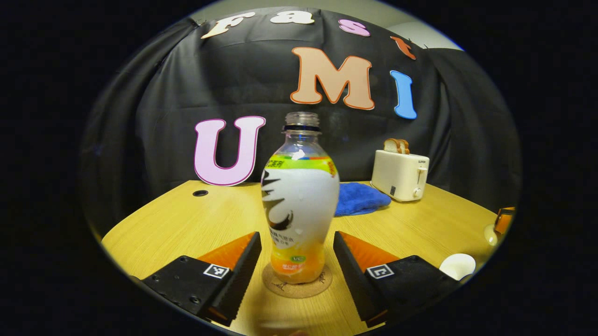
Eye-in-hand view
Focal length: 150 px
Which of these is closer to the viewer: the coaster at <296, 282> or the spot at <373, 208>?

coaster at <296, 282>

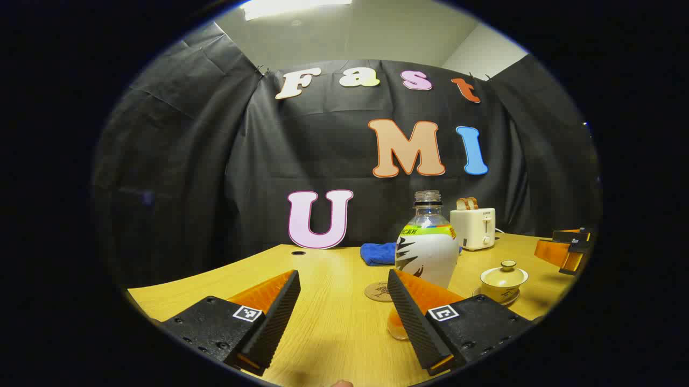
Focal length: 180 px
Which of these is closer to the viewer: the round cork coaster at <378, 292> or the wooden table at <334, 322>?

wooden table

